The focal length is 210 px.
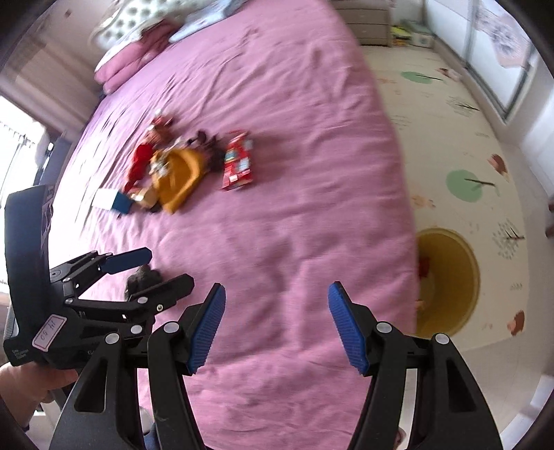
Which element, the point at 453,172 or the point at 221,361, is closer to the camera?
the point at 221,361

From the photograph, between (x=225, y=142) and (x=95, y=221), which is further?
(x=95, y=221)

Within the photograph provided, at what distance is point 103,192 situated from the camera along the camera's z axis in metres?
0.395

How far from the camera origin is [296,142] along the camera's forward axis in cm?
29.6

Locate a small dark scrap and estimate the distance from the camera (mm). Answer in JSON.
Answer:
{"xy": [142, 277], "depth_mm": 269}

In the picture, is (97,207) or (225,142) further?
(97,207)

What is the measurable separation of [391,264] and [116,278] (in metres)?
0.500

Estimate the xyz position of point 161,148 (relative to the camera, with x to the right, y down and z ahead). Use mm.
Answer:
(-264, -194, 415)

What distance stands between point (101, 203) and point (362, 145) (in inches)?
22.07

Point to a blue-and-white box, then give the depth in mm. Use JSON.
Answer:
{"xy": [114, 201], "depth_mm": 353}

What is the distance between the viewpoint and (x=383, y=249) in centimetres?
22.4

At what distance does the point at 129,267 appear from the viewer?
17.7cm

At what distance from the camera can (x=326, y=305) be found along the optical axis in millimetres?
223

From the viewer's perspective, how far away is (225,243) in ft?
0.921

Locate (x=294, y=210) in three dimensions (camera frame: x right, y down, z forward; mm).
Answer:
(23, -28, 265)

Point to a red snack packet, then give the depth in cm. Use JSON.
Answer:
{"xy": [239, 163], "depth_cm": 29.0}

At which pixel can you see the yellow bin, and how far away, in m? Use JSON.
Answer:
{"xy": [447, 284], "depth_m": 0.494}

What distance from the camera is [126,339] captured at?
7.1cm

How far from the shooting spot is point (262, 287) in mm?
250

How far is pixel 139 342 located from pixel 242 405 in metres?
0.211

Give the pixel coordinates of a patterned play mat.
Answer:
(461,145)

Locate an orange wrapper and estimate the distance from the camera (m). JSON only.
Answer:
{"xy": [178, 177], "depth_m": 0.334}
